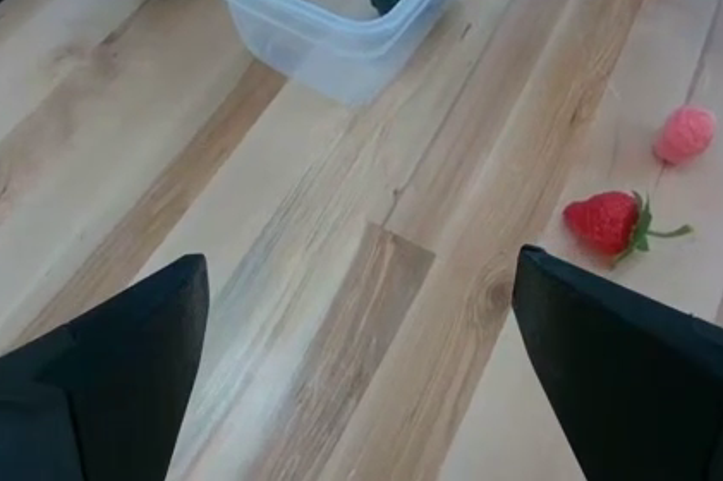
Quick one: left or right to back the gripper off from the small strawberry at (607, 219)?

left

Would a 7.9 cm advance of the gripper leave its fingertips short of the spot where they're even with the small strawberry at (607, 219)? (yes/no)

yes

